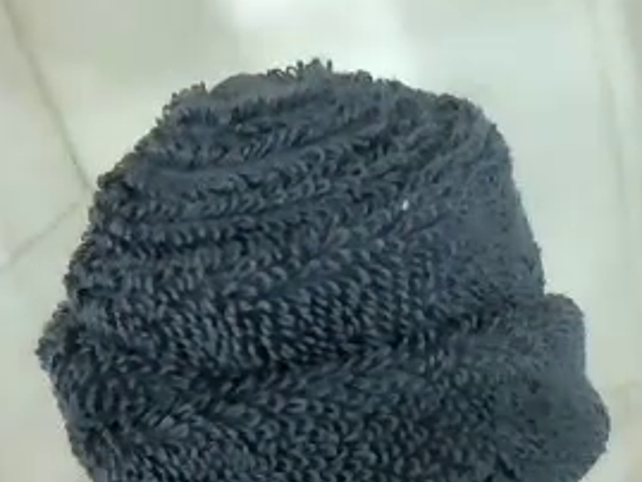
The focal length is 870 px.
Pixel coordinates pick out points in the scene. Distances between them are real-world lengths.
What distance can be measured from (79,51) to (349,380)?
24.0 cm

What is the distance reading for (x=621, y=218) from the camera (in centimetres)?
29.5

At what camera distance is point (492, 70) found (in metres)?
0.28

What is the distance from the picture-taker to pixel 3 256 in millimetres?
275

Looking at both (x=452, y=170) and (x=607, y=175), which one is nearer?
(x=452, y=170)

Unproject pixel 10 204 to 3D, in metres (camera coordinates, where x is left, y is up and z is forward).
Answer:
(0.106, 0.013, 0.282)

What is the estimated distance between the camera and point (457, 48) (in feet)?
0.91

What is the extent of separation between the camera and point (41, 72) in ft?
1.00

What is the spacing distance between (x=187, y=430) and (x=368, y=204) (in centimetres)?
3.1

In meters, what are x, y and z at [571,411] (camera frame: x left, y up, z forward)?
(-0.031, -0.021, 0.102)

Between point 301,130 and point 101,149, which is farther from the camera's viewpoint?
point 101,149

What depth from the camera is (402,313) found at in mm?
94

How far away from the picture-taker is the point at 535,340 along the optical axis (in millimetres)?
100

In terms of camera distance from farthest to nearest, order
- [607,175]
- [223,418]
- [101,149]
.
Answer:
[101,149] > [607,175] > [223,418]

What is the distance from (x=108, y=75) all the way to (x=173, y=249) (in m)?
0.23

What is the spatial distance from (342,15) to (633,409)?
189 millimetres

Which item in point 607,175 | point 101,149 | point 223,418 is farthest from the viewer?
point 101,149

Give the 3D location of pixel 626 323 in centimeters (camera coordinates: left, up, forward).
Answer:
(-11.6, -3.1, 31.5)

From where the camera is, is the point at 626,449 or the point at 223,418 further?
the point at 626,449

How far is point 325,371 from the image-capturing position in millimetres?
92

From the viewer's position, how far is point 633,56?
264mm

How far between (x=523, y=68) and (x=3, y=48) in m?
0.18

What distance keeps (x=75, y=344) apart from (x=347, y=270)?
1.25 inches
